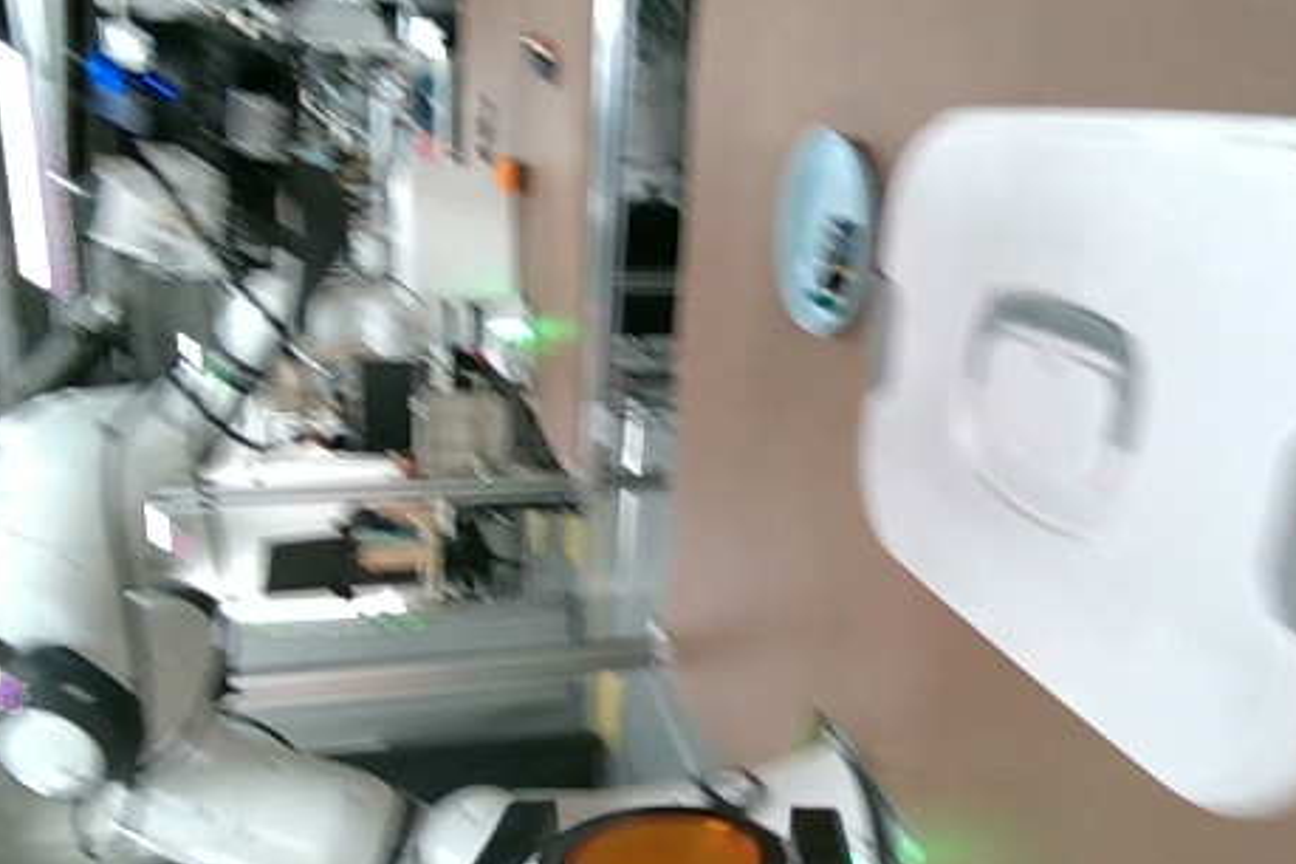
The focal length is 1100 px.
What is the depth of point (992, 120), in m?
0.479
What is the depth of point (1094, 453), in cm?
42.6
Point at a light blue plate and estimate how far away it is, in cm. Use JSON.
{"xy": [831, 179], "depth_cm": 98.1}
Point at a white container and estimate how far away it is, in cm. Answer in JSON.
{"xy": [1243, 419], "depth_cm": 35.3}
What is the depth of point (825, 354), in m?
1.046
